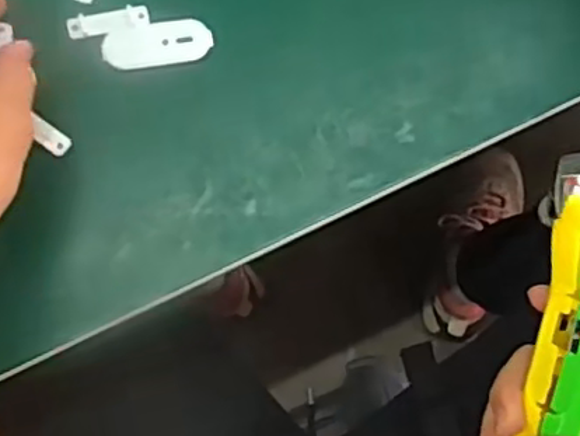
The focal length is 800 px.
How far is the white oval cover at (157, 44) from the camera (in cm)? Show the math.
Edges: (100, 52), (214, 38)
True size ≈ 5.3 cm
Size in pixels = √((214 - 100)² + (52 - 38)²) = 115 px
Distance from the camera = focal length × true size / size in pixels = 800 × 5.3 / 115 = 36.9 cm
